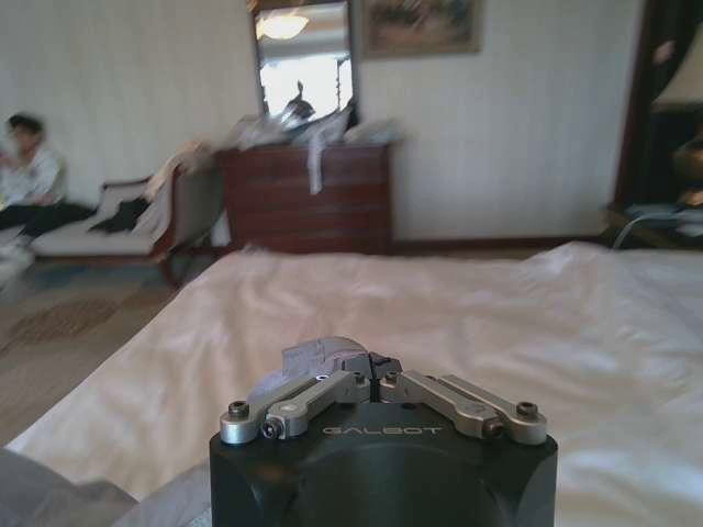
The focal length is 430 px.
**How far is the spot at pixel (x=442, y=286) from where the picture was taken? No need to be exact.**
1.2m

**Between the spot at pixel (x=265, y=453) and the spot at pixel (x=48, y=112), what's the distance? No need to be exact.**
4.2m

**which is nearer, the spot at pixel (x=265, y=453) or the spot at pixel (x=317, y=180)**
the spot at pixel (x=265, y=453)

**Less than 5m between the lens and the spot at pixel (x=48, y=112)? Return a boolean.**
true

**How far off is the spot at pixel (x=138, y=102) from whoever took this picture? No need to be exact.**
3.3m

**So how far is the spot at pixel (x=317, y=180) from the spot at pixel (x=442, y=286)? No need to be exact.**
1.7m

